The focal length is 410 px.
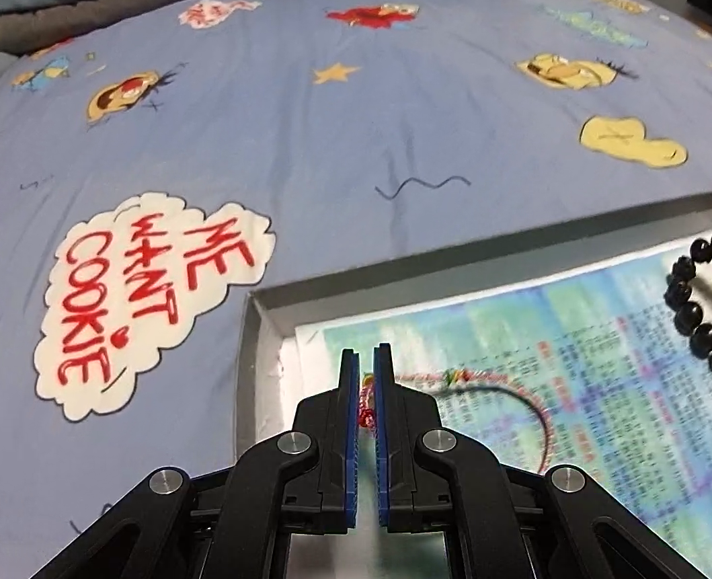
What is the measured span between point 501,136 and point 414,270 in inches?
6.42

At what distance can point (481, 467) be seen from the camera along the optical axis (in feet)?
0.221

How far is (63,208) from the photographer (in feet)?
0.845

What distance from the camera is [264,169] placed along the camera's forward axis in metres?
0.265

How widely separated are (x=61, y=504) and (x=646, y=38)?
0.810 metres

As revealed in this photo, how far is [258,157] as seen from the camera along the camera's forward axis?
0.275m

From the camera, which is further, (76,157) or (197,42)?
(197,42)

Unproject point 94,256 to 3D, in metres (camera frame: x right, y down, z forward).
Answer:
(-0.164, -0.018, 0.221)

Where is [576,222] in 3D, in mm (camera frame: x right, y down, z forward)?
(101, -29, 170)

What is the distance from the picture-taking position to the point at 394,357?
17.4 cm

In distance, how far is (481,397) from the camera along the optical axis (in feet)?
0.524

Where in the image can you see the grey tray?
(259, 327)

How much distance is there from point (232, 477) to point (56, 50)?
85.8 centimetres

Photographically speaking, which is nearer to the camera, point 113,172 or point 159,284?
point 159,284

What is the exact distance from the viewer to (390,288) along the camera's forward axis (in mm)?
175

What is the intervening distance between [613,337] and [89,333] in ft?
0.865

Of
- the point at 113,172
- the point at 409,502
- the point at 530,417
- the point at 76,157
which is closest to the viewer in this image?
the point at 409,502

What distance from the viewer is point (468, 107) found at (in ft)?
0.978
